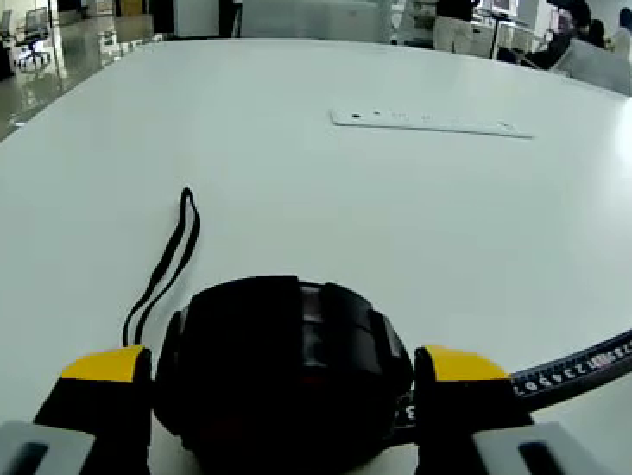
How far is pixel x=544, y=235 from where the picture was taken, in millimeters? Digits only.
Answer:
271
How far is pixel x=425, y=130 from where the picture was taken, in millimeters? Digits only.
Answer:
425
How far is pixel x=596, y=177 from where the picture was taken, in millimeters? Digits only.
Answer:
373
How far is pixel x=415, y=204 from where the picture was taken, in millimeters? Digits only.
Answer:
296
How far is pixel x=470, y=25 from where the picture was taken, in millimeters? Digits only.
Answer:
2415
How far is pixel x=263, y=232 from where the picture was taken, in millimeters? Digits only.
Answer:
256
